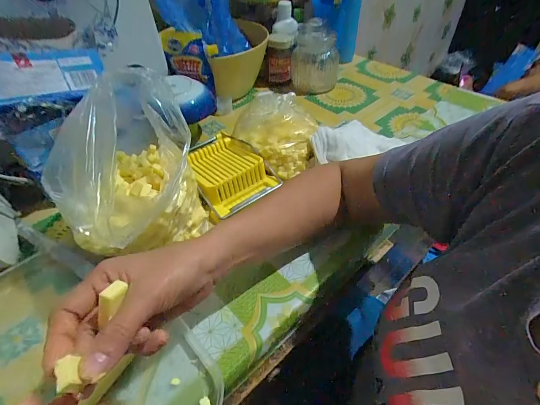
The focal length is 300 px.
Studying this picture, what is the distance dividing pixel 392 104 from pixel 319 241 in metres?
0.431

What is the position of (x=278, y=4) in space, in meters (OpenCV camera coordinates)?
(0.021, -0.478, 0.720)

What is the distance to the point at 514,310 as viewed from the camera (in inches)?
7.12

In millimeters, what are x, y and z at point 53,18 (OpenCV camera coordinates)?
(-306, -260, 434)

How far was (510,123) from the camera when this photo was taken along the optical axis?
0.700ft

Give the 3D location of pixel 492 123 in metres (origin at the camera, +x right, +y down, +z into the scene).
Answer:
(0.172, -0.061, 0.227)

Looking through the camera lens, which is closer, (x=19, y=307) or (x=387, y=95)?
(x=19, y=307)

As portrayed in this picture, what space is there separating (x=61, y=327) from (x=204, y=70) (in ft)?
1.635

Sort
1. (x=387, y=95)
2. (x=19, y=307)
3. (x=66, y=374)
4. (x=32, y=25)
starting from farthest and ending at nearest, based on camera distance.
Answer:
(x=387, y=95) → (x=32, y=25) → (x=19, y=307) → (x=66, y=374)

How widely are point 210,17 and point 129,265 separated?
530mm

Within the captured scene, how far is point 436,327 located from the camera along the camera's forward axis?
0.781 ft

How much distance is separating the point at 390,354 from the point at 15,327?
15.97 inches

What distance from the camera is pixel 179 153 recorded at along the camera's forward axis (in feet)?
1.178

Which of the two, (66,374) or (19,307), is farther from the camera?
(19,307)

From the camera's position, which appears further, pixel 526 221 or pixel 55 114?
pixel 55 114

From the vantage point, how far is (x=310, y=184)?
1.174ft

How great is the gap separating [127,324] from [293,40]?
718 millimetres

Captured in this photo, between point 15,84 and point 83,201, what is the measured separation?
232 millimetres

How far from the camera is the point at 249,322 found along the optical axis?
13.56 inches

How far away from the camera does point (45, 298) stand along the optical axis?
37.8 centimetres

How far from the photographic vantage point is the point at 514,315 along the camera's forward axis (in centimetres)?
18.0

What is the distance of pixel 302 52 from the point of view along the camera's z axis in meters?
0.679

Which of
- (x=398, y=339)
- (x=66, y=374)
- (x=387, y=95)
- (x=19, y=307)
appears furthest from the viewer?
(x=387, y=95)
